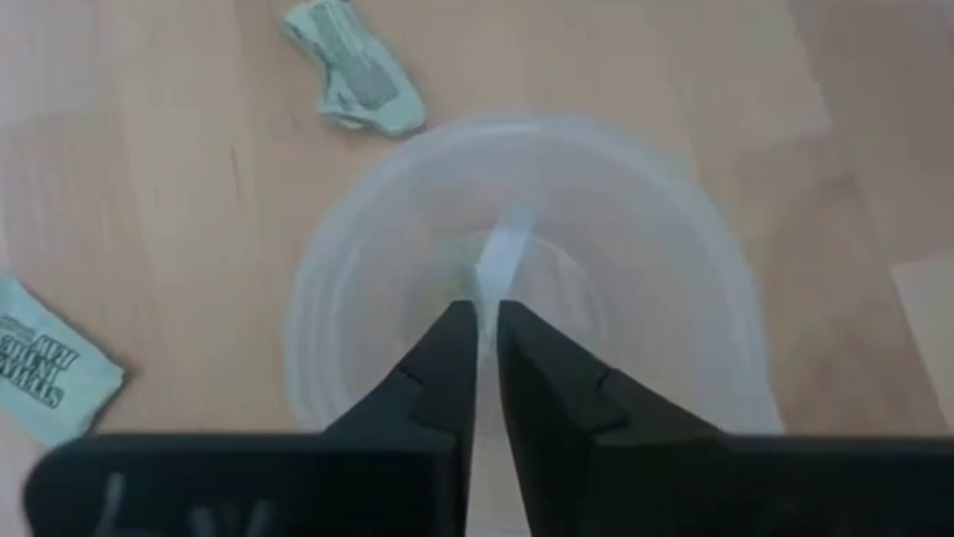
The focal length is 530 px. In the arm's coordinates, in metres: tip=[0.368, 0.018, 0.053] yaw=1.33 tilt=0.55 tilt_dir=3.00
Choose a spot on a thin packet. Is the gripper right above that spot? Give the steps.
Thin packet: at (503, 258)
Where the gripper would land: (480, 337)
Error right in the picture ≈ 0.005 m
Error up in the picture ≈ 0.020 m
Picture right, in the arm's axes = (cos(yaw), sin(yaw)) = (cos(1.33), sin(1.33)) = (0.238, 0.971)
Picture up, in the arm's axes = (-sin(yaw), cos(yaw)) = (-0.971, 0.238)
Move = error right * picture right + error up * picture up = 0.005 * (0.238, 0.971) + 0.020 * (-0.971, 0.238) = (-0.018, 0.010) m
Goal = tip + move = (0.368, 0.018) + (-0.018, 0.010) = (0.350, 0.028) m
Length of the move = sqrt((-0.018)^2 + 0.010^2) = 0.021 m
Lined up (within 0.02 m)? 0.021 >= 0.02, so no
